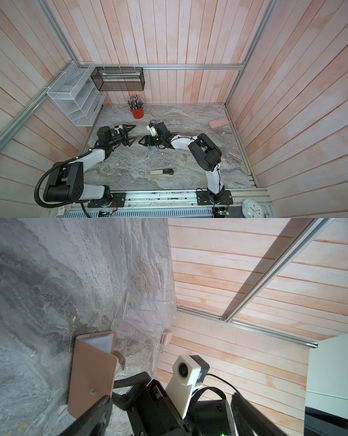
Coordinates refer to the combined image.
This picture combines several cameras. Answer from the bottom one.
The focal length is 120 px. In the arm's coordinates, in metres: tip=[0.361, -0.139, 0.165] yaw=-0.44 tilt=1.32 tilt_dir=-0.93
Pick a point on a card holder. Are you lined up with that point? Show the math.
Card holder: at (92, 375)
Where the gripper would land if lowered vertically: (26, 349)
Gap right in the picture ≈ 0.003 m
Gap up in the picture ≈ -0.054 m
Picture right, in the arm's axes = (cos(yaw), sin(yaw)) = (cos(-0.44), sin(-0.44)) = (0.905, -0.426)
Picture up, in the arm's axes = (-sin(yaw), cos(yaw)) = (0.426, 0.905)
Move = gap right * picture right + gap up * picture up = 0.003 * (0.905, -0.426) + (-0.054) * (0.426, 0.905) = (-0.020, -0.050) m
Target = tip + move = (0.361, -0.139) + (-0.020, -0.050) = (0.341, -0.189) m
Length of the move = sqrt((-0.020)^2 + (-0.050)^2) = 0.054 m
Lined up (within 0.02 m)? 0.054 >= 0.02, so no
